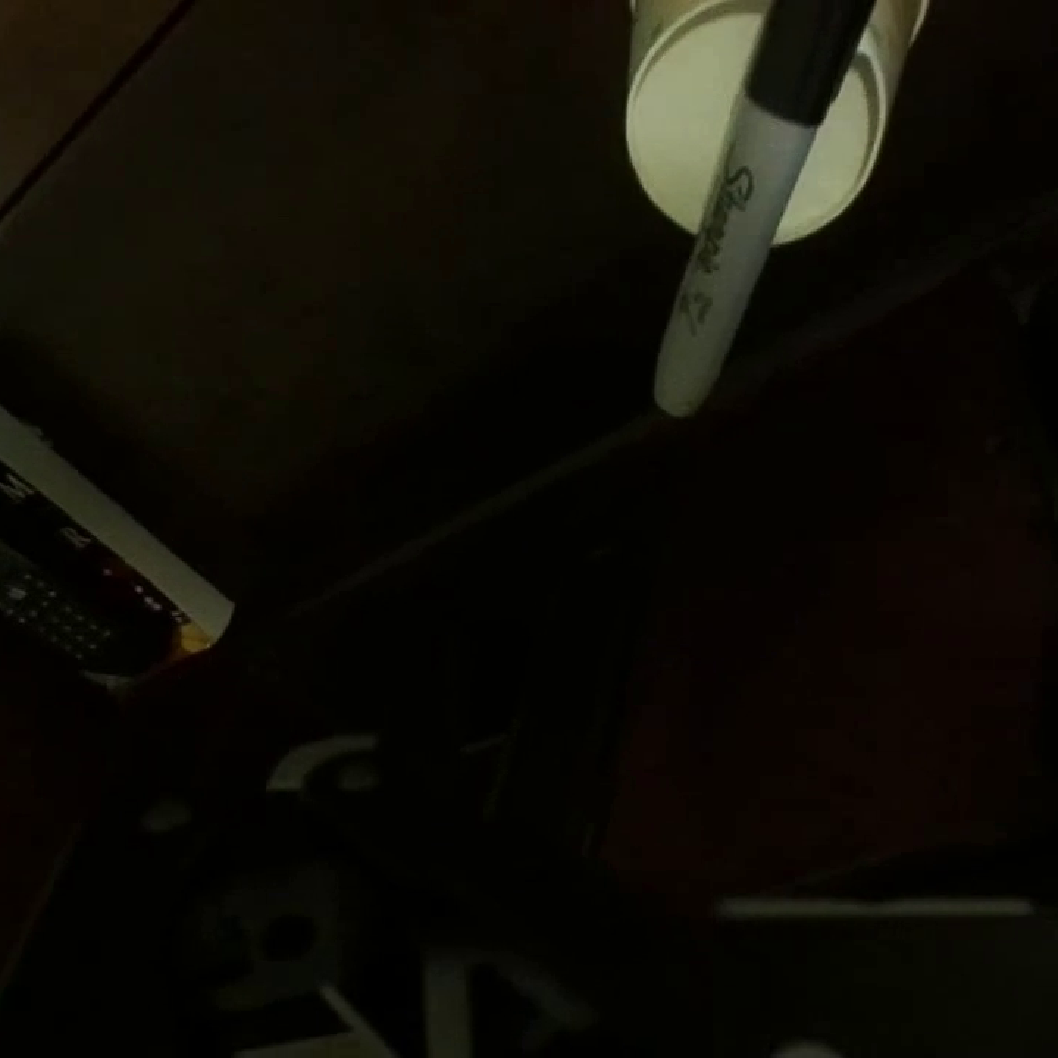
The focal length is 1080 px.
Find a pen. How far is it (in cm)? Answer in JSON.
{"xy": [732, 235], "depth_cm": 25.4}
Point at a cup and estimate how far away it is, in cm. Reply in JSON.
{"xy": [675, 132], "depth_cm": 26.5}
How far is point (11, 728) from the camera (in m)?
0.592
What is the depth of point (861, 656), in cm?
28.1
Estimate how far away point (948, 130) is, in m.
0.350
